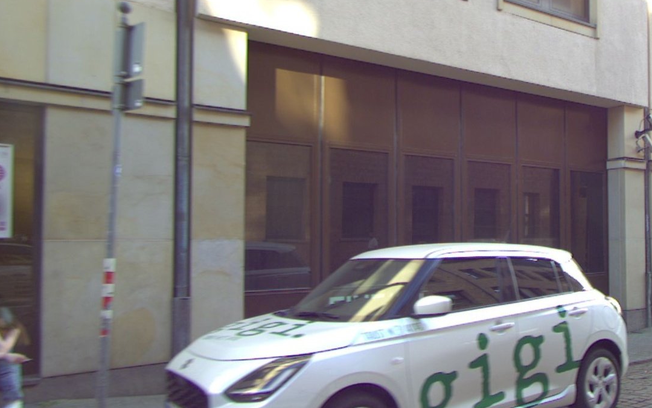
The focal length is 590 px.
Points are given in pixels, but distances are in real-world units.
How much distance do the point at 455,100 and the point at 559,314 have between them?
17.3 feet

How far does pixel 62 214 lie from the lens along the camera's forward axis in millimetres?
6383

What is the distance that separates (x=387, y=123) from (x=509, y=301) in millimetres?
4611

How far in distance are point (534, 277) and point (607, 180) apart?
22.0 ft

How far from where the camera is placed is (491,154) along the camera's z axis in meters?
9.54

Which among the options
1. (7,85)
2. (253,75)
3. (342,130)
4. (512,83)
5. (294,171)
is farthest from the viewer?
(294,171)

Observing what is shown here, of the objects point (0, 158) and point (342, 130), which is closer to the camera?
point (0, 158)

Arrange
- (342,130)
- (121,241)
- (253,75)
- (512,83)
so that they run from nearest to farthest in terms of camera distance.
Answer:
(121,241)
(253,75)
(342,130)
(512,83)

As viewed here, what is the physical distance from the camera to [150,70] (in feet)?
22.3

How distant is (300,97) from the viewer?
8.08 meters

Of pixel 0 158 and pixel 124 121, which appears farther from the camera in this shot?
pixel 124 121

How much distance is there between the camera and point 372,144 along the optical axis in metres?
8.56

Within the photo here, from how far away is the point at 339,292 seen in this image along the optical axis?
4378 millimetres

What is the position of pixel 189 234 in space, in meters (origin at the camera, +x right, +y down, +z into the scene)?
(-1.50, 0.33, 6.99)

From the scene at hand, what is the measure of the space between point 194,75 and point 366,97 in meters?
2.51

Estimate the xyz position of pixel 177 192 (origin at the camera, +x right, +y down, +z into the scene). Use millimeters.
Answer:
(-1603, -117, 6895)

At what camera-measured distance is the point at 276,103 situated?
7924 mm

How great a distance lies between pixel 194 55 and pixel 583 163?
7.29 metres

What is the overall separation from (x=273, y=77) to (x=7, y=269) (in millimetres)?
3604

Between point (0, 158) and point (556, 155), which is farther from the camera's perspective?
point (556, 155)

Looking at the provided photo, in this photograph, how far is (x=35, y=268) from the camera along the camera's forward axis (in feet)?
21.0

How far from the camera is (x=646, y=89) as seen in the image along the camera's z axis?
10.9 meters

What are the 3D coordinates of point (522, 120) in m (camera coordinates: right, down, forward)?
(3.39, -1.38, 9.87)
